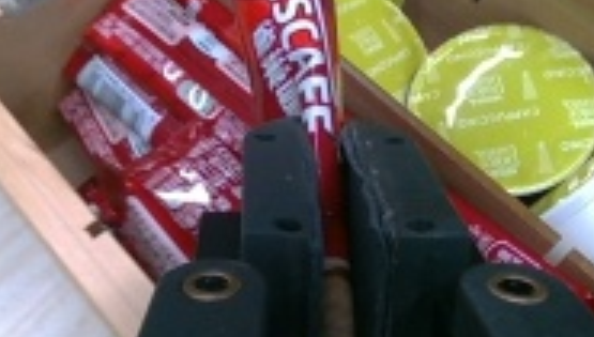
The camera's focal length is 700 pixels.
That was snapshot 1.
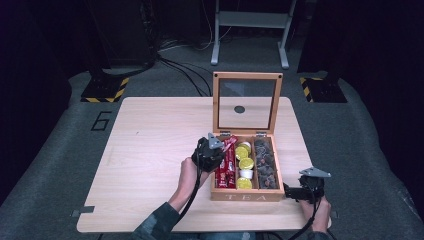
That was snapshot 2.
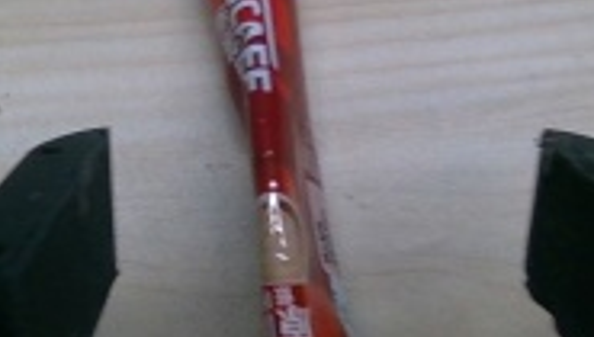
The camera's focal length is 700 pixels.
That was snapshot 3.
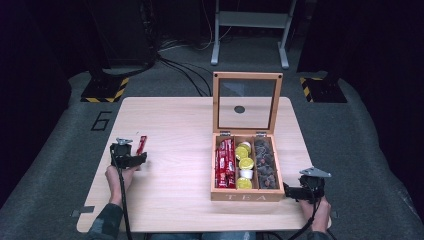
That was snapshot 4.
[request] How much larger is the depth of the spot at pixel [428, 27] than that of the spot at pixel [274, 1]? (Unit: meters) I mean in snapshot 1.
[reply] 0.134m
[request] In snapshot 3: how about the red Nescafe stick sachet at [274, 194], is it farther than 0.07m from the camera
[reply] Yes
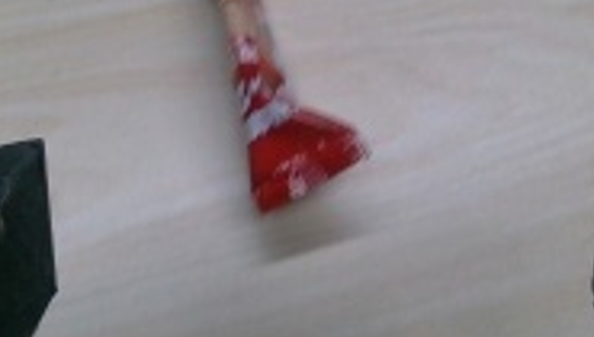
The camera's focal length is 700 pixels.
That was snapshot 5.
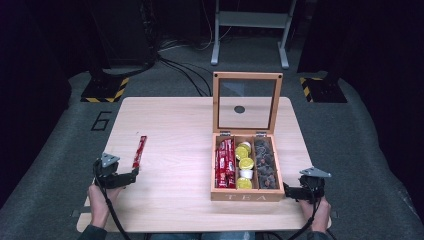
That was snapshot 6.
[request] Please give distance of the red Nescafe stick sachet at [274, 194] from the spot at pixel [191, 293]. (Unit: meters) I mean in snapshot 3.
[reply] 0.027m
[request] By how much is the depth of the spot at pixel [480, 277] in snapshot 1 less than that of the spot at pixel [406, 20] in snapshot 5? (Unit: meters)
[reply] 0.123m
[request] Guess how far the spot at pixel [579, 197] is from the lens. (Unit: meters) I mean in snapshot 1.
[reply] 0.179m
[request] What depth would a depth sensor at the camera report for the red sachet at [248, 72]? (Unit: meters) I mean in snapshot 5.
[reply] 0.160m
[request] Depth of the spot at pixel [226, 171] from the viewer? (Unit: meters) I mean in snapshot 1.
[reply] 0.160m
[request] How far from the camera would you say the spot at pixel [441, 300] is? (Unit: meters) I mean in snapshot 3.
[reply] 0.122m
